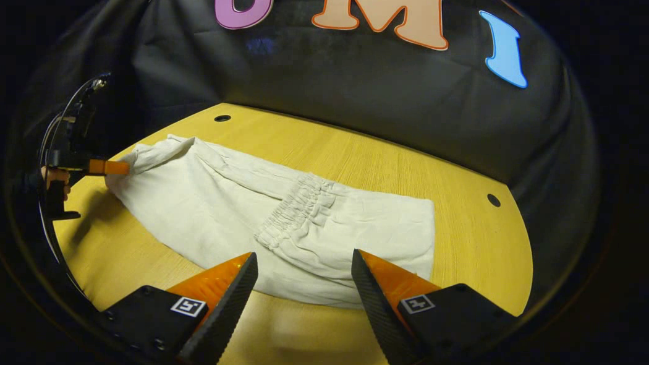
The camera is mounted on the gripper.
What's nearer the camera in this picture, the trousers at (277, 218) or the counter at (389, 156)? I'd say the trousers.
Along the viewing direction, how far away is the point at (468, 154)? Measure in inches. Looks like 19.4 in.
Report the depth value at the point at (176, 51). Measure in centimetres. Somewhere near 40.4 cm.
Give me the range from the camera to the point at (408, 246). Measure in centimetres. The depth is 24.6 cm.
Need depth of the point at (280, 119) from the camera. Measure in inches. It's roughly 23.8 in from the lens.
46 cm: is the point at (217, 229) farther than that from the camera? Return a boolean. False
